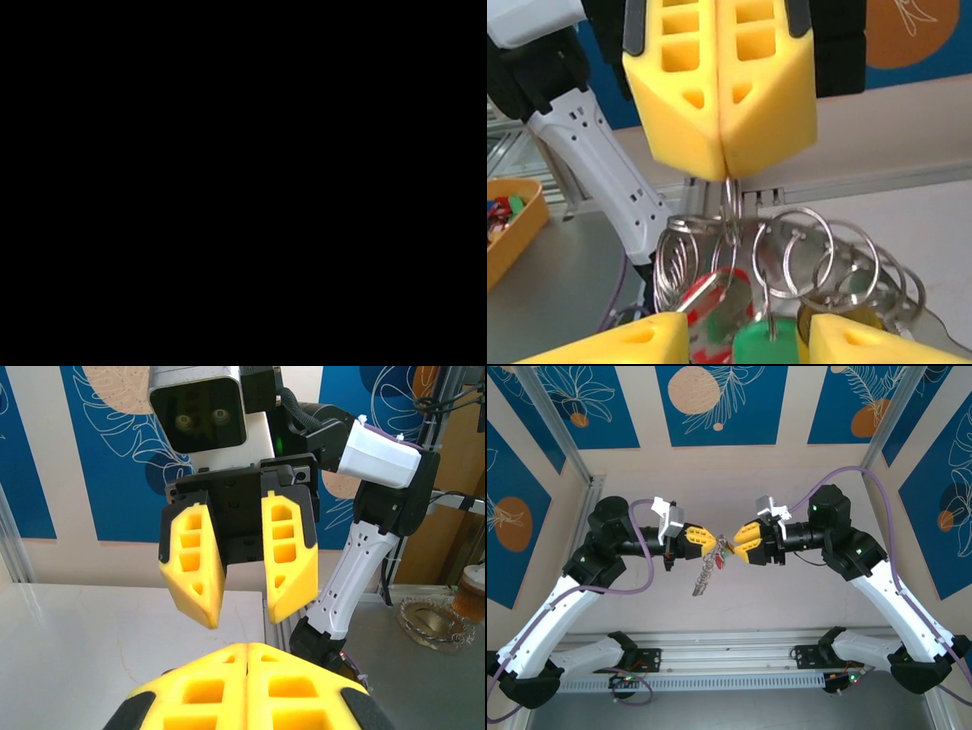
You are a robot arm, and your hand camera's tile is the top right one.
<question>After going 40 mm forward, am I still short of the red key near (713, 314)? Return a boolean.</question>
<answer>False</answer>
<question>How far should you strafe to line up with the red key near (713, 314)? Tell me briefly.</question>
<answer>9 mm left.</answer>
